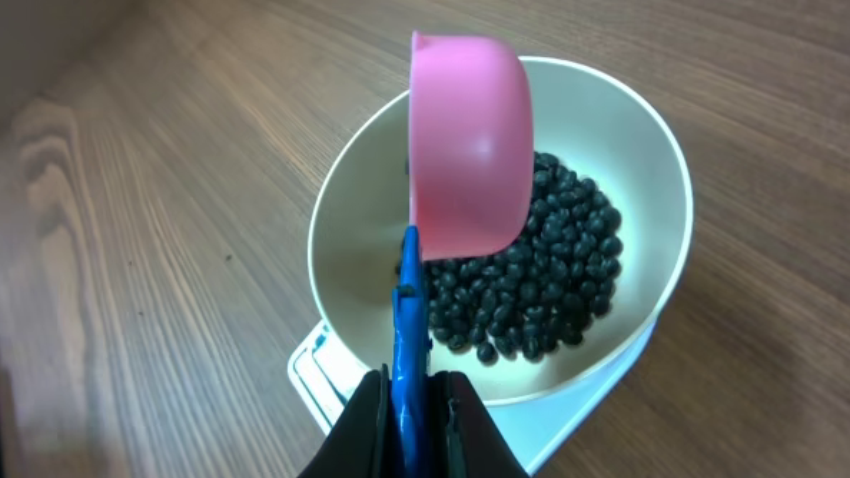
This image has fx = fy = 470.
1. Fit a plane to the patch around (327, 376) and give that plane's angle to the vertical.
84°.
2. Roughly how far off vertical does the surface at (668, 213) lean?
12°.
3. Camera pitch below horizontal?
57°.
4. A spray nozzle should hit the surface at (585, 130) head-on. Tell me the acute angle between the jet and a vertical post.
75°.
